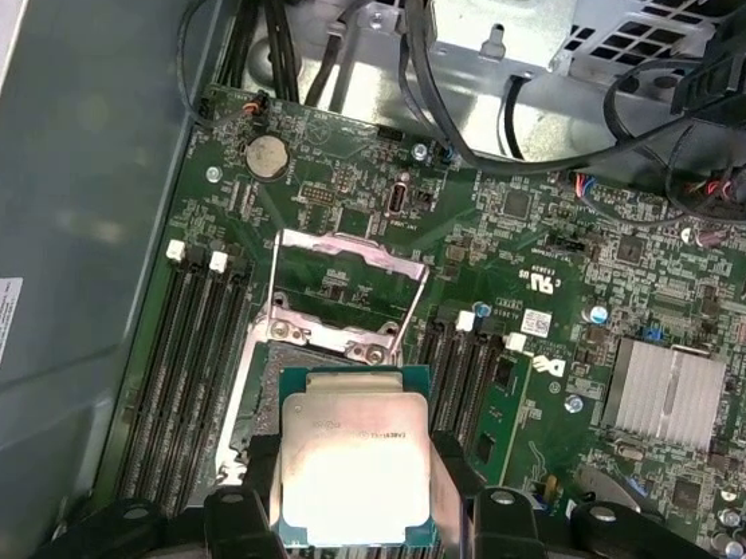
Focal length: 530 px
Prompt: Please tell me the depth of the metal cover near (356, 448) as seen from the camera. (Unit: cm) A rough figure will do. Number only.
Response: 15

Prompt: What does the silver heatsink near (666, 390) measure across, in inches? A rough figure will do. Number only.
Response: 2

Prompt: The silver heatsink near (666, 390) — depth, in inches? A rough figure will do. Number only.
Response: 9

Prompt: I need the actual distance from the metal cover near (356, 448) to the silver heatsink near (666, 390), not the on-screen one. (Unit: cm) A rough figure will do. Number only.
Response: 17

